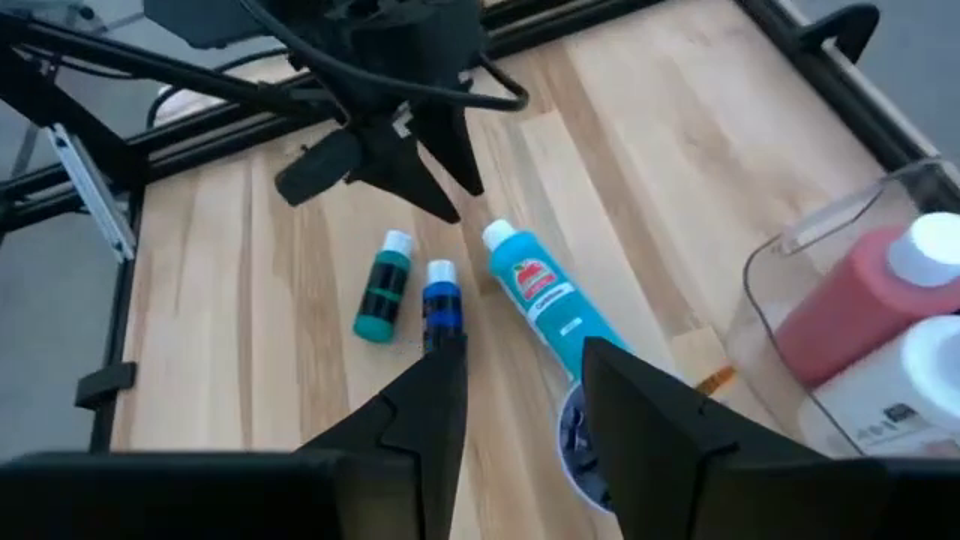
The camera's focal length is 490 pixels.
Operator: Which way should the gripper drift, right or left, to steer clear of the white bottle seen at (891, 398)? Return JSON.
Robot: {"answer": "left"}
Operator: To push the red bottle seen at (888, 287) away from the blue bottle seen at (564, 320), which side of the red bottle seen at (888, 287) does my hand go on, left or right, from the camera's view? Return JSON.
Robot: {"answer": "left"}
Operator: To move the view from the blue bottle seen at (564, 320) over to the white bottle seen at (891, 398), should the frame pan right or left? Return JSON.
Robot: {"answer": "right"}
Operator: Where, right or left, would the red bottle seen at (888, 287) be in a left-right mirrored copy of the picture? Return JSON.
Robot: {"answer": "left"}
